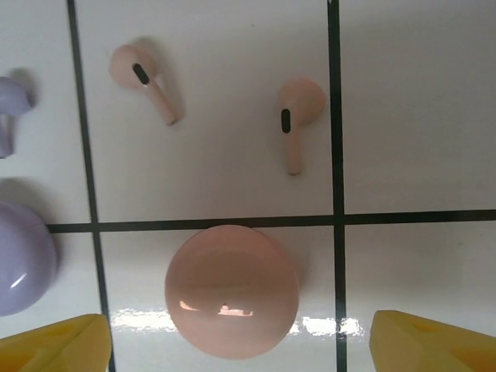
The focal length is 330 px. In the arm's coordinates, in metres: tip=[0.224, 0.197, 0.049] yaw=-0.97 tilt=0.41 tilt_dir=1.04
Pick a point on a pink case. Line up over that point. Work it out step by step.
Pink case: pixel (232, 292)
Spot straight below the gripper: (251, 298)
Gap right in the picture: about -0.007 m
Gap up in the picture: about 0.002 m
Picture right, in the arm's axes = (cos(yaw), sin(yaw)) = (cos(-0.97), sin(-0.97)) = (0.565, -0.825)
Picture up, in the arm's axes = (-sin(yaw), cos(yaw)) = (0.825, 0.565)
Move = gap right * picture right + gap up * picture up = -0.007 * (0.565, -0.825) + 0.002 * (0.825, 0.565) = (-0.002, 0.007) m
New position = tip + move = (0.224, 0.197) + (-0.002, 0.007) = (0.222, 0.204) m
Length of the move = sqrt((-0.002)^2 + 0.007^2) = 0.007 m
Lined up before moving (within 0.02 m)? 0.007 < 0.02, so yes
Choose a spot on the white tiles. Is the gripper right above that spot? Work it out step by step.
White tiles: pixel (215, 170)
Spot straight below the gripper: (251, 298)
Gap right in the picture: about -0.016 m
Gap up in the picture: about 0.045 m
Picture right, in the arm's axes = (cos(yaw), sin(yaw)) = (cos(-0.97), sin(-0.97)) = (0.565, -0.825)
Picture up, in the arm's axes = (-sin(yaw), cos(yaw)) = (0.825, 0.565)
Move = gap right * picture right + gap up * picture up = -0.016 * (0.565, -0.825) + 0.045 * (0.825, 0.565) = (0.028, 0.039) m
New position = tip + move = (0.224, 0.197) + (0.028, 0.039) = (0.252, 0.236) m
Length of the move = sqrt(0.028^2 + 0.039^2) = 0.048 m
Lined up (within 0.02 m)? 0.048 >= 0.02, so no
